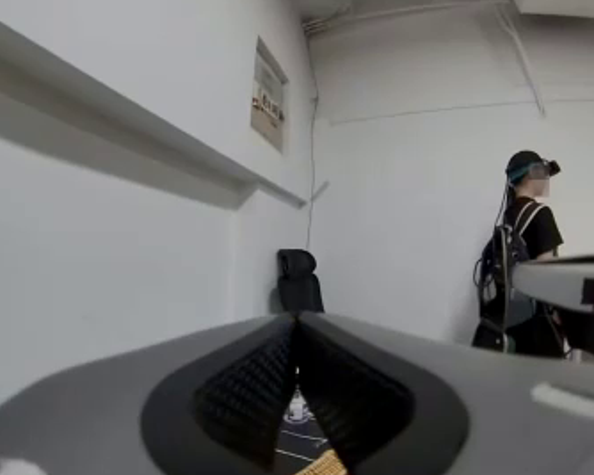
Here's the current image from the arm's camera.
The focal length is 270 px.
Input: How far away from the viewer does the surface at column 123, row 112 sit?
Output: roughly 56.7cm
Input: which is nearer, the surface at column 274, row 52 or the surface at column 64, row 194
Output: the surface at column 64, row 194
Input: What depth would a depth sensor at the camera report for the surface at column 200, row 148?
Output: roughly 82.7cm
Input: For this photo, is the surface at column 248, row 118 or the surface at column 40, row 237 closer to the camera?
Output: the surface at column 40, row 237
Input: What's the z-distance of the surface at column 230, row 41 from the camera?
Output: roughly 86.7cm
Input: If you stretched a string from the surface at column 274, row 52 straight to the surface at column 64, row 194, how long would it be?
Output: roughly 131.5cm
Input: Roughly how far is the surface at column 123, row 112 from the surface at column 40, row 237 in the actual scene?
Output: roughly 37.3cm
